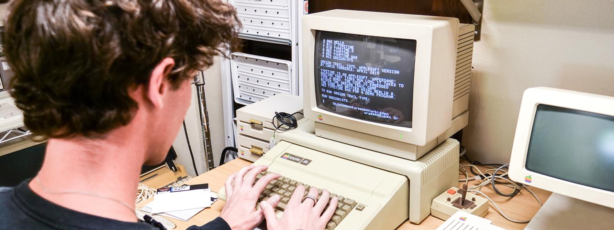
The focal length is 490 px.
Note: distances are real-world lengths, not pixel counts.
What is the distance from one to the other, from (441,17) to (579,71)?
48 cm

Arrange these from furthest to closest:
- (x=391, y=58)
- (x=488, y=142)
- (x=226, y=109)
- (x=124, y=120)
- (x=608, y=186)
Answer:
(x=226, y=109)
(x=488, y=142)
(x=391, y=58)
(x=608, y=186)
(x=124, y=120)

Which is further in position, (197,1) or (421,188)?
(421,188)

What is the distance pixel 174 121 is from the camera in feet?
2.67

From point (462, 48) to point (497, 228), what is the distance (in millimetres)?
513

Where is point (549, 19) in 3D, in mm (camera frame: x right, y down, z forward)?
(710, -279, 1444)

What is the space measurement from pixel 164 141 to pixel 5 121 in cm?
133

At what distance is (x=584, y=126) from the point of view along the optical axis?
103 centimetres

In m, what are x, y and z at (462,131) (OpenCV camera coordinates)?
(0.54, 0.06, 1.71)

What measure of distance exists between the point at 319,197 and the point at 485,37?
0.78 metres

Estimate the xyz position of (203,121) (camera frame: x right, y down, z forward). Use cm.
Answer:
(-41, 3, 196)

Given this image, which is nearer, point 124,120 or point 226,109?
point 124,120

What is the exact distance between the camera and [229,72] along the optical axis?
2234 mm

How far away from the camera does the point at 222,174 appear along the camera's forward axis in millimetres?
1633

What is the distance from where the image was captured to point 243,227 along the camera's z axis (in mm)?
1211

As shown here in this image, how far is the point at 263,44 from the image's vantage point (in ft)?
7.13

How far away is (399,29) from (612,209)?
687 mm

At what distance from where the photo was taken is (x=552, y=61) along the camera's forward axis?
147cm

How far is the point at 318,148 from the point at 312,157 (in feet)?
0.12

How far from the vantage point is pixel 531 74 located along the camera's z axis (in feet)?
5.01

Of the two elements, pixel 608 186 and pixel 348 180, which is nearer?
pixel 608 186

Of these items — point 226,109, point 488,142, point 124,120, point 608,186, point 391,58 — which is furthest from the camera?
point 226,109

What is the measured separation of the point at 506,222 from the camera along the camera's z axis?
4.34ft
